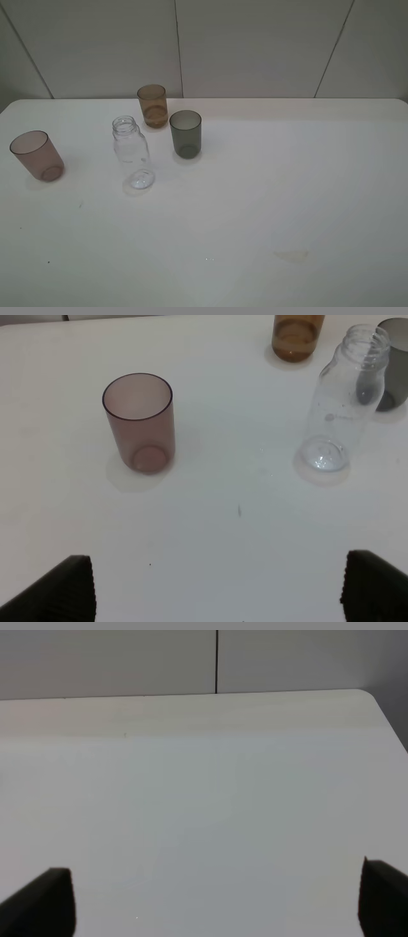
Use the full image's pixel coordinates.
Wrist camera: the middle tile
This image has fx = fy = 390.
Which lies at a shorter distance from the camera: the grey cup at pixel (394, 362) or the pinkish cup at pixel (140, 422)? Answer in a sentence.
Of the pinkish cup at pixel (140, 422) and the grey cup at pixel (394, 362), the one nearer the lens is the pinkish cup.
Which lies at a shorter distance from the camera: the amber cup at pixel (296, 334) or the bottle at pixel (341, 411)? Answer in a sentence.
Of the bottle at pixel (341, 411) and the amber cup at pixel (296, 334), the one nearer the lens is the bottle.
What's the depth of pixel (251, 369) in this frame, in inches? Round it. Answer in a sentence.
From the lens, pixel (251, 369) is about 23 inches away.
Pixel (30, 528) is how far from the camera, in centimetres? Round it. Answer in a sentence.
Pixel (30, 528) has a depth from the camera of 42 centimetres.
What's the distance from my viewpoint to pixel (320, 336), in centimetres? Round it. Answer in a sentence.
From the lens, pixel (320, 336) is about 64 centimetres away.
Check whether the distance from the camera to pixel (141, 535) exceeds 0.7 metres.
no
